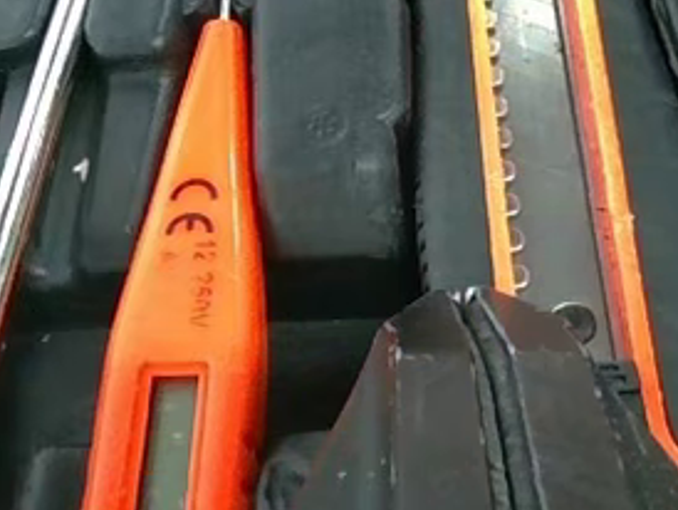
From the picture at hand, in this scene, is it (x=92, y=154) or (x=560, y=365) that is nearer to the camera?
(x=560, y=365)

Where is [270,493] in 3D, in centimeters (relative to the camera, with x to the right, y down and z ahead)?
(-0.7, 2.6, 10.4)

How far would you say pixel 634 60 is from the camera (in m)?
0.121

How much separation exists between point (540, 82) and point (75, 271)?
6.2 centimetres

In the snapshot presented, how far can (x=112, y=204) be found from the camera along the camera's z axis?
0.403 feet

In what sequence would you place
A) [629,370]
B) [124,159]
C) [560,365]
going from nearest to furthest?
1. [560,365]
2. [629,370]
3. [124,159]

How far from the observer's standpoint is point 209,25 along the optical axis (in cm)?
13.2

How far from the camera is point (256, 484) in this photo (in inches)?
4.16

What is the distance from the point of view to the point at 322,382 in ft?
0.382

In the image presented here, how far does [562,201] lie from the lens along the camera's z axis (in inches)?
4.53

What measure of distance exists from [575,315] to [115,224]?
0.185 ft

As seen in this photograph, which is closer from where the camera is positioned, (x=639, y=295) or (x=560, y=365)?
(x=560, y=365)

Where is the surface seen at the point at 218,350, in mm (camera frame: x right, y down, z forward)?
(-13, 10, 106)

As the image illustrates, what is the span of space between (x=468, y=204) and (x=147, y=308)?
0.126 ft

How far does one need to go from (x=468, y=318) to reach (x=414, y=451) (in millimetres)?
26

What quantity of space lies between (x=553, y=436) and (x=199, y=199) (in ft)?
0.201

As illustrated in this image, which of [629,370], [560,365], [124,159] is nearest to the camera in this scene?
[560,365]

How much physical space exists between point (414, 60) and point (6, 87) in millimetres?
55

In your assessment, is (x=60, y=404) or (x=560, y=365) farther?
(x=60, y=404)

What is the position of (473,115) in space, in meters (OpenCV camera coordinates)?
(0.017, -0.017, 0.120)

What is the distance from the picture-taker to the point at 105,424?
10.5 centimetres

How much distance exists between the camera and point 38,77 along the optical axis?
0.128 m

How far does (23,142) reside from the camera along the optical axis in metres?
0.123
